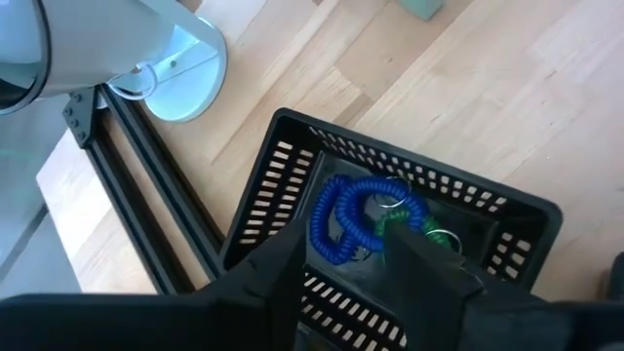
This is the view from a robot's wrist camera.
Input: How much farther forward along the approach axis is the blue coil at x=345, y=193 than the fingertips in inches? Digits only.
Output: 3.8
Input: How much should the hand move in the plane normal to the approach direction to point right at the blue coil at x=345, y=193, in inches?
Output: 0.4 right, 1.0 down
